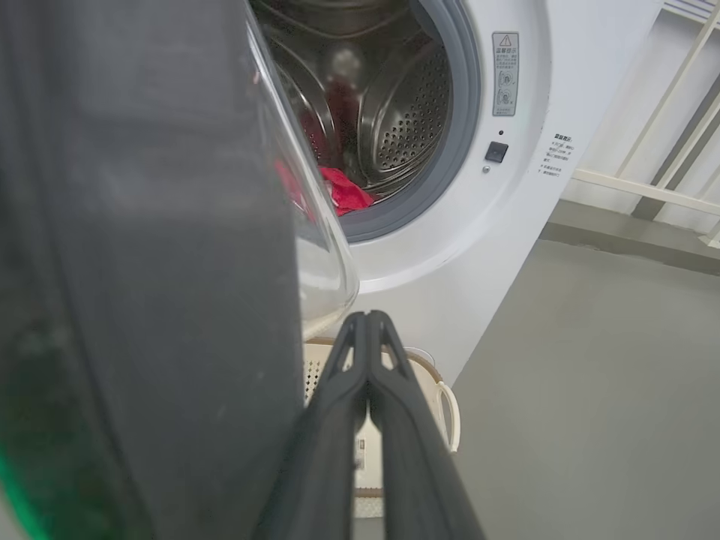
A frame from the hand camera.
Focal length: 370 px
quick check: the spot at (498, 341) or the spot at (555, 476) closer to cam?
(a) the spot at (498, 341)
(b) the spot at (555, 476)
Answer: (b)
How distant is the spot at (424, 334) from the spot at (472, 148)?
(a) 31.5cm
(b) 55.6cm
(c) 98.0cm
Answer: (a)
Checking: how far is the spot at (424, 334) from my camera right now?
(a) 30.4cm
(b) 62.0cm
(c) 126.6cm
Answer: (b)
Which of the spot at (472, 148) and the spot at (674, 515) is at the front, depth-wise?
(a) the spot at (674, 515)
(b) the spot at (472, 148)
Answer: (b)
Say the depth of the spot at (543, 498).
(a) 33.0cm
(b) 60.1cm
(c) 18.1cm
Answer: (b)
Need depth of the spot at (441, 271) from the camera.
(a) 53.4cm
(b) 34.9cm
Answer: (a)
